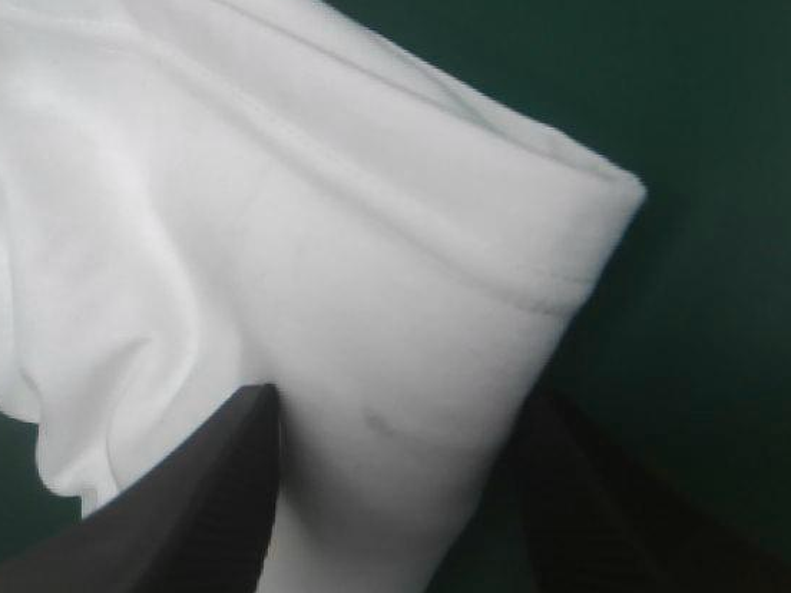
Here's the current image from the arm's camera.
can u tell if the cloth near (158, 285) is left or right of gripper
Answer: left
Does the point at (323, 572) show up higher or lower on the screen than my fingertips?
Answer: lower
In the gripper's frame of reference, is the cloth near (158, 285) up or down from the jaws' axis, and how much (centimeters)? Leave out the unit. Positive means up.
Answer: +1.5
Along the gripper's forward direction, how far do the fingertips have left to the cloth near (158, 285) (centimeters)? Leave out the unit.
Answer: 3.0
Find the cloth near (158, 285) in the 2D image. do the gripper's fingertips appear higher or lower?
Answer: lower
